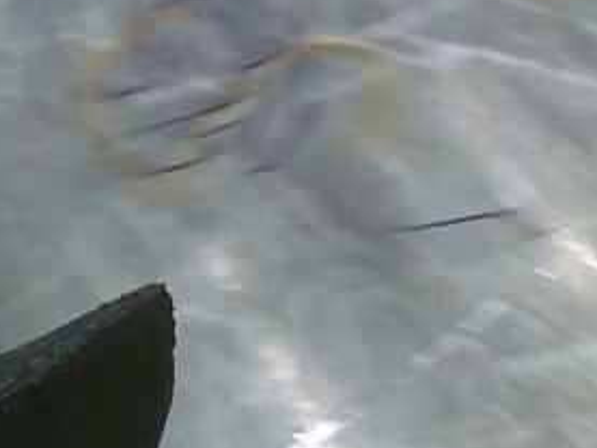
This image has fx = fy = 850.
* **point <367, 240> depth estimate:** 38.6 cm
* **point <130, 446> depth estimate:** 13.5 cm
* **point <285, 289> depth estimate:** 39.3 cm
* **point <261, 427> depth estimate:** 37.9 cm
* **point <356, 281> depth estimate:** 38.2 cm
